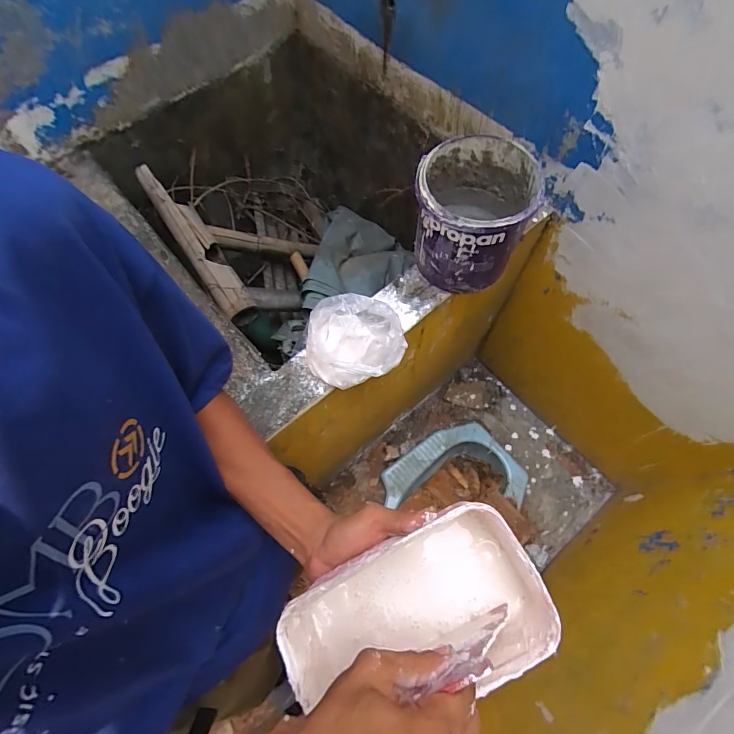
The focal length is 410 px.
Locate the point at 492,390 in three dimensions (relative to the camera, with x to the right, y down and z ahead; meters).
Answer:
(0.437, 0.083, 1.422)

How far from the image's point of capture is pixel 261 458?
0.408 m

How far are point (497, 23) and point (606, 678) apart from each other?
114.7 cm

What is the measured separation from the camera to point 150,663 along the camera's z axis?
33.2cm

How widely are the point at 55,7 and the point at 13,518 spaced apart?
96.9 centimetres

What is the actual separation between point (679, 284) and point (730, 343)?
130 millimetres

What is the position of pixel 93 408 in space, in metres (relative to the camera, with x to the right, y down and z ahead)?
(-0.164, 0.025, 0.244)

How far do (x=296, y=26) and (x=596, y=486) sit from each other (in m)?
1.544

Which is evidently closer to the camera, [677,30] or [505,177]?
[677,30]

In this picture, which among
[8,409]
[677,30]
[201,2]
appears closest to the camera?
[8,409]

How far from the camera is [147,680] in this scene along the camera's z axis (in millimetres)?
338

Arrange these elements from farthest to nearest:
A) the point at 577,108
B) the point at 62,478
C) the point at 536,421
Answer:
the point at 536,421 → the point at 577,108 → the point at 62,478

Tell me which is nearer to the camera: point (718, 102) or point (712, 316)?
point (718, 102)

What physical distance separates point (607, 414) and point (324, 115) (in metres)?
1.172

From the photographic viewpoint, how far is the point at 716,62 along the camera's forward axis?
0.496 metres

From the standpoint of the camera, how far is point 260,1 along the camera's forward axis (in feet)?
3.090

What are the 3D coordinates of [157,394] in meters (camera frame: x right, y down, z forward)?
(-0.159, 0.021, 0.310)

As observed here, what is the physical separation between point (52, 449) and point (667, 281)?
2.865 feet

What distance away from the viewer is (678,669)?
1.878 ft

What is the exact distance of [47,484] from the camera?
219 mm

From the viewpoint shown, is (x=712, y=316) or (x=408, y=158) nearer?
(x=712, y=316)

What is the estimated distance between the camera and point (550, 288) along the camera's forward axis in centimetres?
94.9

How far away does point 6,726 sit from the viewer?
0.218 metres
